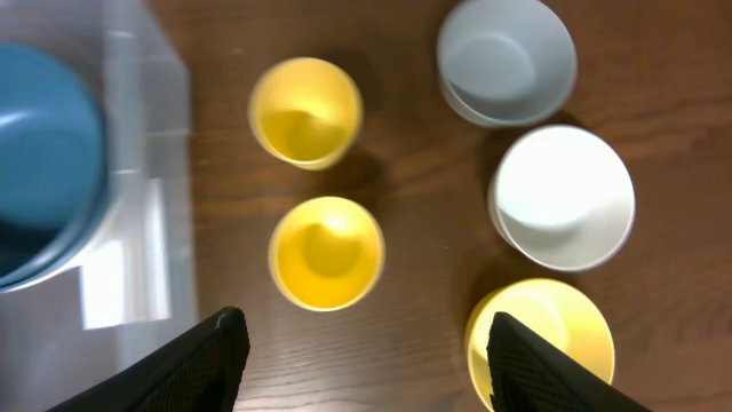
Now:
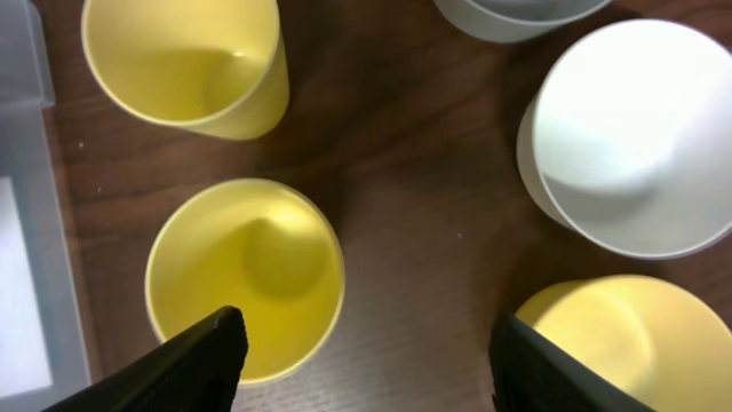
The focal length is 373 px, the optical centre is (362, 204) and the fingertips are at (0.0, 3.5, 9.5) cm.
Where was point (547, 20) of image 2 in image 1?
[511, 116]
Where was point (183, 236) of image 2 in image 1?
[289, 230]
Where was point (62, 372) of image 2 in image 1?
[177, 310]
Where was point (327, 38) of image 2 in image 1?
[375, 110]
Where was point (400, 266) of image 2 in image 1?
[406, 264]
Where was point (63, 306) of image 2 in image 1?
[182, 266]
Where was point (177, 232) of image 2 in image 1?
[288, 227]
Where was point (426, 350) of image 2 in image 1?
[416, 322]
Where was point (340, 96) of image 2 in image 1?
[380, 149]
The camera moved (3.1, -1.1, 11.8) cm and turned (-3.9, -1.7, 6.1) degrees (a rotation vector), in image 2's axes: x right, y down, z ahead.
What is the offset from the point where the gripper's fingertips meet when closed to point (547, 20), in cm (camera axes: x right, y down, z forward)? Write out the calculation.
In image 1: (511, 116)
Lens distortion: small
Corrected for the turn = (511, 116) rotated by (3.9, 1.7, -6.1) degrees = (515, 71)
Parallax in y = 71 - 20 = 51 px
Pixels from centre = 71 - 204 = -133 px
Depth = (focal length * move down - pixels from centre * move ahead) / parallax = (373 * (-1.1) - (-133) * 11.8) / 51 = (-410.3 - (-1569.4)) / 51 = 1159.1 / 51 = 22.7 cm
Right of the camera: about 11.4 cm
Down from the camera: about -11.4 cm
Offset = (right, down, depth) - fingertips = (11.4, -11.4, 22.7) - (0.0, 3.5, 9.5) = (11.4, -14.9, 13.2) cm
If I closed now, would that point be between the fingertips? no
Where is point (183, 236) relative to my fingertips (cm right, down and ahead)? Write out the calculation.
In image 1: (289, 230)
Lens distortion: small
Corrected for the turn = (289, 230) rotated by (3.9, 1.7, -6.1) degrees = (302, 212)
Parallax in x = 302 - 183 = 119 px
Pixels from centre = 302 - 362 = -60 px
Depth = (focal length * move right - pixels from centre * move ahead) / parallax = (373 * 3.1 - (-60) * 11.8) / 119 = (1156.3 - (-708)) / 119 = 1864.3 / 119 = 15.7 cm
Right of the camera = (x - centre x) * depth / focal length = (183 - 362) * 15.7 / 373 = -7.5 cm
Down from the camera = (y - centre y) * depth / focal length = (236 - 204) * 15.7 / 373 = 1.3 cm
Offset = (right, down, depth) - fingertips = (-7.5, 1.3, 15.7) - (0.0, 3.5, 9.5) = (-7.5, -2.2, 6.2) cm
If I closed now, would that point be between the fingertips? no
